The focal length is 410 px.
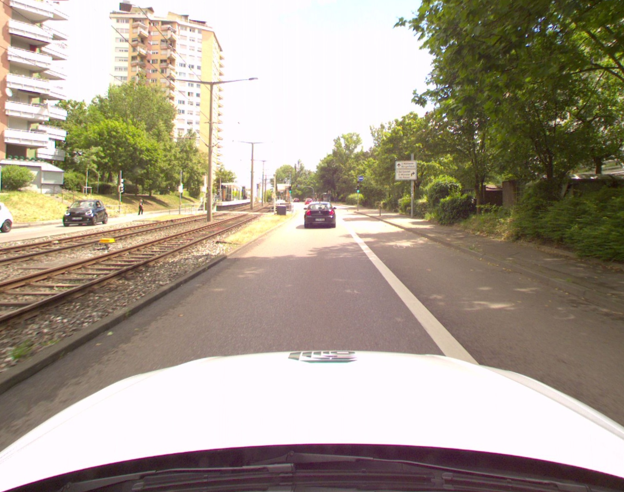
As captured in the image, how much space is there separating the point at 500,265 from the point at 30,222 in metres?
27.5

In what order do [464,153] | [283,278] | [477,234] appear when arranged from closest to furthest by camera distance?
[283,278], [477,234], [464,153]

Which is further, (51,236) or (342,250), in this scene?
(51,236)

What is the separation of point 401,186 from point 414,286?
3447 cm

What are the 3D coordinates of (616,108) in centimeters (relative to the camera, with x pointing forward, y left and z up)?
(1544, -1203, 535)

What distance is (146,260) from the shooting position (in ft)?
36.5

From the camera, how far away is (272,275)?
8349mm

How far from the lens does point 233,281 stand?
7.73m

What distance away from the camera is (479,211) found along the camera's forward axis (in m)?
17.9

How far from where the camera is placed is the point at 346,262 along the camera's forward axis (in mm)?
9931

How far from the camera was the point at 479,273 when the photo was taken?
27.4 feet

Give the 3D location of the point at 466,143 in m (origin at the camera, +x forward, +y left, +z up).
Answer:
(17.64, -6.86, 4.50)

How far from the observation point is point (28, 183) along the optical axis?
41.0 m

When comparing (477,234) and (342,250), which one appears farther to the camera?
(477,234)

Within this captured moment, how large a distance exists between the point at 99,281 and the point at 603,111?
1861cm

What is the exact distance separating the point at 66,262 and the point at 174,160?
52.1 meters

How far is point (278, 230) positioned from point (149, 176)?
34308 millimetres

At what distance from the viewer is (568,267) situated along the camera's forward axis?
813 cm

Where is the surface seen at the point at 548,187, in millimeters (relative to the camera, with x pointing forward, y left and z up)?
(11751, -6945, 1724)

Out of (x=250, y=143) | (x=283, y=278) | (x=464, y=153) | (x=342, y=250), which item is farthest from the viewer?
(x=250, y=143)

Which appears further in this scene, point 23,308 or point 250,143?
point 250,143

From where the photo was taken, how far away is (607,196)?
9.77m

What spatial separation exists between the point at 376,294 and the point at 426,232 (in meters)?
10.4
